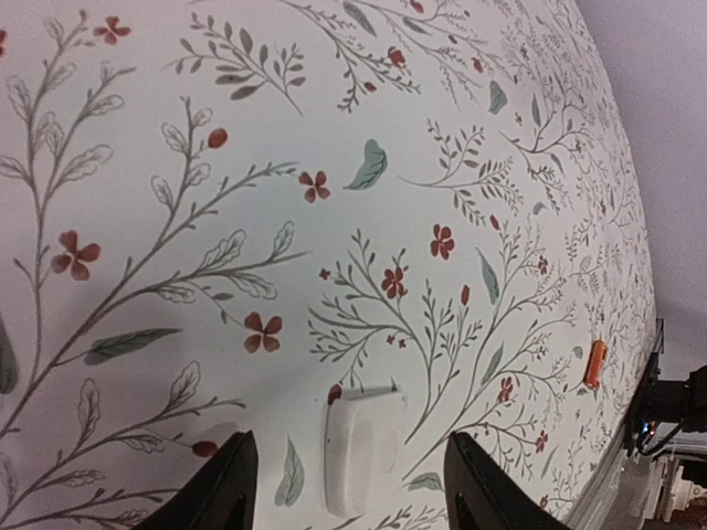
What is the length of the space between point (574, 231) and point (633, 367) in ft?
0.885

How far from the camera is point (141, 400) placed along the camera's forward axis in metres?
0.092

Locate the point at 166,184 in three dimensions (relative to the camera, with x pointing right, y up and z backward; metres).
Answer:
(-0.055, 0.022, -0.103)

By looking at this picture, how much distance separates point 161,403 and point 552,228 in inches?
10.17

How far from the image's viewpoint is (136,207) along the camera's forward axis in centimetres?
9.7

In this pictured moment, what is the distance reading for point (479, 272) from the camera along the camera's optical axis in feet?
0.608

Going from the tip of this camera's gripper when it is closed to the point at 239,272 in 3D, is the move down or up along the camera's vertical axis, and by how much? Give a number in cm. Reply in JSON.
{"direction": "up", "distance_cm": 4.9}

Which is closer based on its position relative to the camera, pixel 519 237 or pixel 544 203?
pixel 519 237

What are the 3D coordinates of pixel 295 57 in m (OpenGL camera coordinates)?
(-0.022, 0.080, -0.134)

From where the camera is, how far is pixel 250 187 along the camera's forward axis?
0.119 m

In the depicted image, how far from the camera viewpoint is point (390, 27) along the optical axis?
167mm

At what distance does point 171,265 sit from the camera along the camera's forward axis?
0.102 meters

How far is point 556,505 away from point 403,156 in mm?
301

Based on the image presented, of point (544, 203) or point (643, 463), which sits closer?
point (544, 203)

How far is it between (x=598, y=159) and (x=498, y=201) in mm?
247

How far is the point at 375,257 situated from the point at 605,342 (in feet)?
0.987

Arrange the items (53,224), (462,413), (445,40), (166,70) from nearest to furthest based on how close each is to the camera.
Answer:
(53,224) → (166,70) → (462,413) → (445,40)

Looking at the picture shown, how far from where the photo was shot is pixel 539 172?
241 millimetres

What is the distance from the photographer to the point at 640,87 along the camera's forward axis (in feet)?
1.539

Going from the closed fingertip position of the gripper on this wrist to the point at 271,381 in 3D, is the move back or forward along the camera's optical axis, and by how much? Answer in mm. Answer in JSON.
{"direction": "forward", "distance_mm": 24}

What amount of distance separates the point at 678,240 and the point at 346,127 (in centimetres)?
67.3

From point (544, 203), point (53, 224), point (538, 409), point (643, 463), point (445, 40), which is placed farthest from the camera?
point (643, 463)

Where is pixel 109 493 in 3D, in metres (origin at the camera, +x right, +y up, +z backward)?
(-0.071, -0.069, -0.081)

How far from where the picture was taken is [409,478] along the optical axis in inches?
5.75

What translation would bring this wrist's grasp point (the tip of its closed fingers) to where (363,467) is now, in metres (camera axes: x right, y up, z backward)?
(0.005, -0.030, -0.041)

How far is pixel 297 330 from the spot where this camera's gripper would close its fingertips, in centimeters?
4.6

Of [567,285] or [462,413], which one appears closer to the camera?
[462,413]
